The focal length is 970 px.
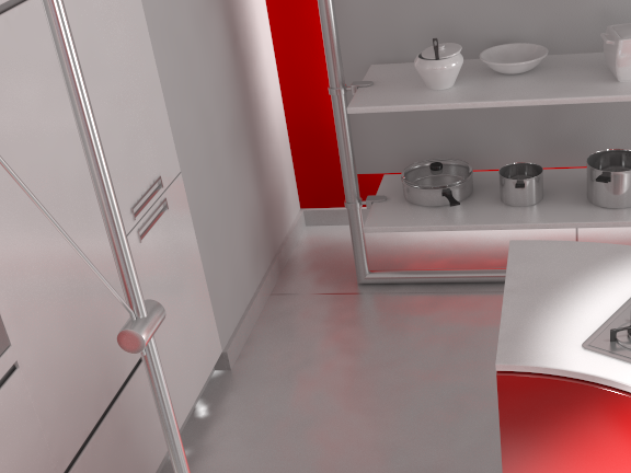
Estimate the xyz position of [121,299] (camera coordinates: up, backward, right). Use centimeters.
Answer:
(-4, -65, -13)

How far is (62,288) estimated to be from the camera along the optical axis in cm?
272

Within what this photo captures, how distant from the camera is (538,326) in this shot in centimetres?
227

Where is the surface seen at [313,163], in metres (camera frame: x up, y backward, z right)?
(0.36, -4.86, -0.01)

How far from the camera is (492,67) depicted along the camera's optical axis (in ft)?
12.5

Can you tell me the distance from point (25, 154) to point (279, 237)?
2156 mm

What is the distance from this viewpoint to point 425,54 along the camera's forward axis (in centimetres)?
376

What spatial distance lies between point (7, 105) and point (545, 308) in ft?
4.66

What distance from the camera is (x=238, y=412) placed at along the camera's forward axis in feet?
12.0

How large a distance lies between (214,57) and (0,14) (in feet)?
4.74

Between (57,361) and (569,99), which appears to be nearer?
(57,361)

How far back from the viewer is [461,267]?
14.4 feet

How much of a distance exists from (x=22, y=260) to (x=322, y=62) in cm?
237

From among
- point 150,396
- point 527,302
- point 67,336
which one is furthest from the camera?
point 150,396

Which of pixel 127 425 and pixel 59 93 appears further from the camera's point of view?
pixel 127 425

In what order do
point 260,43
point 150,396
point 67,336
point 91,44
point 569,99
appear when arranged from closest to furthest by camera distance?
point 67,336
point 91,44
point 150,396
point 569,99
point 260,43

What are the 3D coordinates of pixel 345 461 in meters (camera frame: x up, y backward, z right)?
(-0.77, -3.29, 0.10)

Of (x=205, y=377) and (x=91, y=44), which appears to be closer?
(x=91, y=44)

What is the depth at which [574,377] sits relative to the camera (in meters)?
2.10

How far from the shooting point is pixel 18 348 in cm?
251

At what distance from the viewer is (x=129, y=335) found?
0.66m

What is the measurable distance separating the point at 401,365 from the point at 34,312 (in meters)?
1.61

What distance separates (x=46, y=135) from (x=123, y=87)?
50cm
